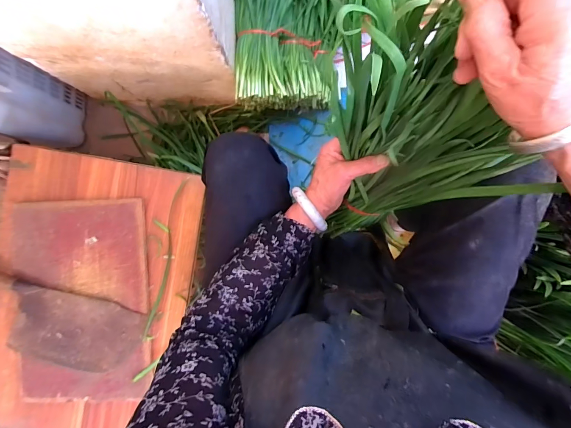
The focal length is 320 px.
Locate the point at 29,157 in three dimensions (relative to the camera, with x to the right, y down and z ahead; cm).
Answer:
(-52.1, -11.4, 63.6)

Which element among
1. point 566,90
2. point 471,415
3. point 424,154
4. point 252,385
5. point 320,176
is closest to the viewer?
point 566,90

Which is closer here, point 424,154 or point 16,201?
point 424,154

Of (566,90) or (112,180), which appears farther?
(112,180)

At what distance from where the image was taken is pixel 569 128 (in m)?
0.209

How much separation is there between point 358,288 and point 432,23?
34.2 cm

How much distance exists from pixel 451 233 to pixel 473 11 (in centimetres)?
30.6

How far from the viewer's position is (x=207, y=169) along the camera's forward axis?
44.7 cm

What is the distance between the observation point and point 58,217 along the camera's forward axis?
603 mm

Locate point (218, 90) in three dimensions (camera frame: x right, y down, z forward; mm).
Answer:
(-166, -303, 778)

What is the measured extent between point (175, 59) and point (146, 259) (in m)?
0.387

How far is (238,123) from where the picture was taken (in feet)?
2.813

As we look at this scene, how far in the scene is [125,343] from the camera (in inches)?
23.30

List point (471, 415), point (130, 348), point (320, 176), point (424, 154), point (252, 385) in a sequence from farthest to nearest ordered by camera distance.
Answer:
point (130, 348)
point (320, 176)
point (424, 154)
point (252, 385)
point (471, 415)

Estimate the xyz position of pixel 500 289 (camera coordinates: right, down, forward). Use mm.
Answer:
(286, 100, 434)

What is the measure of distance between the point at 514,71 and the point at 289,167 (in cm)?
68.1

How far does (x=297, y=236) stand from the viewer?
1.355ft

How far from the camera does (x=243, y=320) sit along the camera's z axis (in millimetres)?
393

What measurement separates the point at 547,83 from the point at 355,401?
256 millimetres

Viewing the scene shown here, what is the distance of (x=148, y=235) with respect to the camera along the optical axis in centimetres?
60.4

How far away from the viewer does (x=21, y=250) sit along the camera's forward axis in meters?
0.631

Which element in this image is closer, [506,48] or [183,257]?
[506,48]

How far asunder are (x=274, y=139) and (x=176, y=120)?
0.287 m
